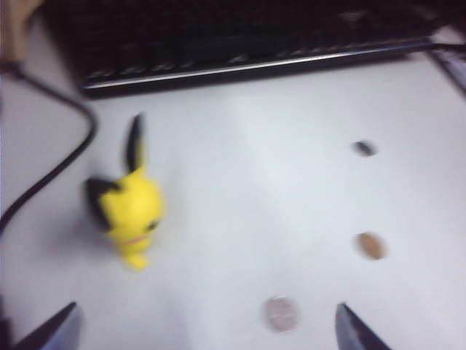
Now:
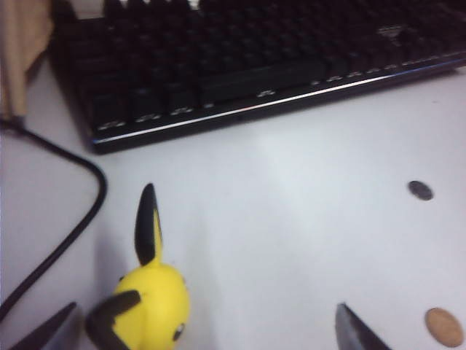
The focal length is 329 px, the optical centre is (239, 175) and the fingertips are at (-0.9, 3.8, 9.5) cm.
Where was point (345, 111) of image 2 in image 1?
[307, 82]
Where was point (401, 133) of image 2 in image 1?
[354, 103]
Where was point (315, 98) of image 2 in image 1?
[281, 68]
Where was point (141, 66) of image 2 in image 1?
[127, 26]
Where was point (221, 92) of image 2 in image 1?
[198, 53]
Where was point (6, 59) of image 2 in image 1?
[9, 6]
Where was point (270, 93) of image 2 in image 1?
[240, 60]
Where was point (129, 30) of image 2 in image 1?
out of view
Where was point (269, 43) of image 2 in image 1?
[242, 16]
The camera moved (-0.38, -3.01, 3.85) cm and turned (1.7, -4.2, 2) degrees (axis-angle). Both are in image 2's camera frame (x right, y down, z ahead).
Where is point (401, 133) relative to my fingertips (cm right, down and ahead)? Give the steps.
Match in image 1: (354, 103)
Lens distortion: small
Corrected for the turn = (354, 103) rotated by (-1.7, 4.2, -2) degrees = (378, 107)
Shift in y = 107 - 133 = -26 px
Pixels from centre = 107 - 175 = -68 px
Depth = (focal length * move down - pixels from centre * move ahead) / shift = (329 * (-3.01) - (-68) * 3.85) / (-26) = (-990.29 - (-261.8)) / (-26) = -728.49 / (-26) = 28.0 cm
Right of the camera = (x - centre x) * depth / focal length = (401 - 239) * 28.0 / 329 = 13.8 cm
Down from the camera = (y - centre y) * depth / focal length = (133 - 175) * 28.0 / 329 = -3.6 cm
From the fingertips = (right, down, depth) - fingertips = (13.8, -3.6, 28.0) - (-0.9, 3.8, 9.5) = (14.7, -7.4, 18.5) cm
Between the fingers? no
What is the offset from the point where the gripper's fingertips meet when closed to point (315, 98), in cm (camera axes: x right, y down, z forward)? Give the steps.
Match in image 1: (281, 68)
Lens distortion: small
Corrected for the turn = (281, 68) rotated by (-1.7, 4.2, -2) degrees = (302, 76)
Shift in y = 76 - 98 = -22 px
Pixels from centre = 76 - 175 = -99 px
Depth = (focal length * move down - pixels from centre * move ahead) / shift = (329 * (-3.01) - (-99) * 3.85) / (-22) = (-990.29 - (-381.15)) / (-22) = -609.14 / (-22) = 27.7 cm
Right of the camera = (x - centre x) * depth / focal length = (315 - 239) * 27.7 / 329 = 6.4 cm
Down from the camera = (y - centre y) * depth / focal length = (98 - 175) * 27.7 / 329 = -6.5 cm
From the fingertips = (right, down, depth) - fingertips = (6.4, -6.5, 27.7) - (-0.9, 3.8, 9.5) = (7.3, -10.3, 18.2) cm
Between the fingers? no
